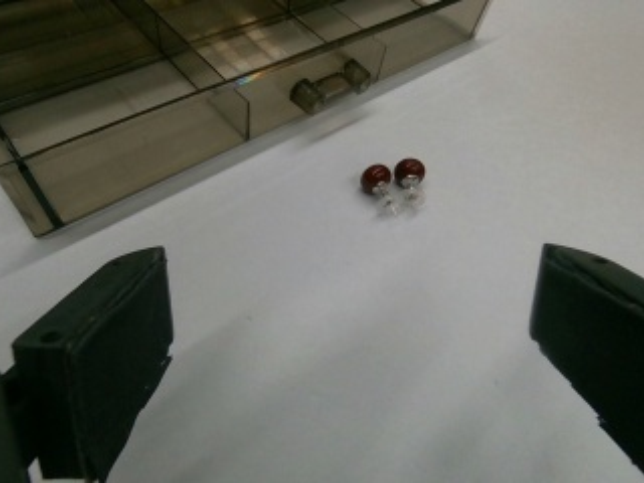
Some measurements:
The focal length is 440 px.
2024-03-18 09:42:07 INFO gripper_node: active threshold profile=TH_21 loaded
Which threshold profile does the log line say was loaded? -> The log line says the threshold profile TH_21 was loaded.
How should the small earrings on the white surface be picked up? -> Gently, with a light, precise pinch
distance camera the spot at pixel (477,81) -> Somewhere near 21.6 centimetres.
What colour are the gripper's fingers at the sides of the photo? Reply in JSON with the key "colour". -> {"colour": "black"}
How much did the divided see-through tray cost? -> I can't tell its price from the photo.
